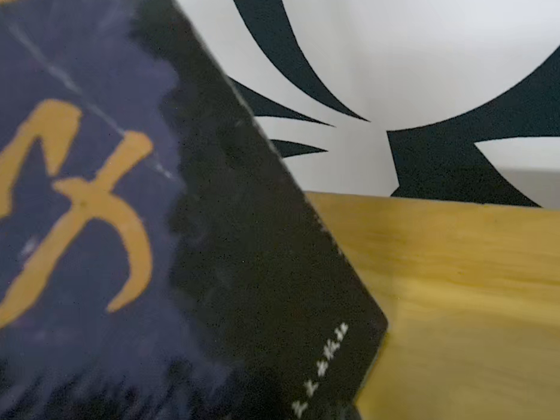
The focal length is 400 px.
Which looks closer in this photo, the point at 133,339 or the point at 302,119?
the point at 133,339

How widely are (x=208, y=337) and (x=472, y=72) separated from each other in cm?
18.9

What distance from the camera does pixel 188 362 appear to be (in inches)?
3.27

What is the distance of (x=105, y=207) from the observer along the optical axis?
7.3 cm

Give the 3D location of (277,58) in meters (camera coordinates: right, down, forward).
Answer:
(0.000, -0.093, 0.265)

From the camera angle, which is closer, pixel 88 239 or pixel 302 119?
pixel 88 239

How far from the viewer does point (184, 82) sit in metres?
0.081

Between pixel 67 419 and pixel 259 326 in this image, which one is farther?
pixel 259 326

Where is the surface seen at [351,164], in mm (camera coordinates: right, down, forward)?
(55, -32, 299)

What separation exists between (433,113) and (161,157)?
7.71 inches

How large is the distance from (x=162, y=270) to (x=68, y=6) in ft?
0.143

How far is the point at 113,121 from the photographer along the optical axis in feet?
0.241

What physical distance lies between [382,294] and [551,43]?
142 millimetres

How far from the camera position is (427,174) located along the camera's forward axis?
26.6 centimetres

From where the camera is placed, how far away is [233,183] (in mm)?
88

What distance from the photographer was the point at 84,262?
7.1 centimetres

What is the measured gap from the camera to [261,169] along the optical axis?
9.3 cm

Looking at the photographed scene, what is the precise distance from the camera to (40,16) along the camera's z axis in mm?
66

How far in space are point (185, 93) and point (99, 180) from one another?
22 millimetres

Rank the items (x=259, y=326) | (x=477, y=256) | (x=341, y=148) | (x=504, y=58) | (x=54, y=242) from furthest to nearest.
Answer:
(x=341, y=148), (x=504, y=58), (x=477, y=256), (x=259, y=326), (x=54, y=242)

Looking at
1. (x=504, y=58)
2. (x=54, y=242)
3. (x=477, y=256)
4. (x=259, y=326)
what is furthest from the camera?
(x=504, y=58)

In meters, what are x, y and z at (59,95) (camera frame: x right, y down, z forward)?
(-0.033, -0.017, 0.068)

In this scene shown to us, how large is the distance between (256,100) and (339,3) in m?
0.104
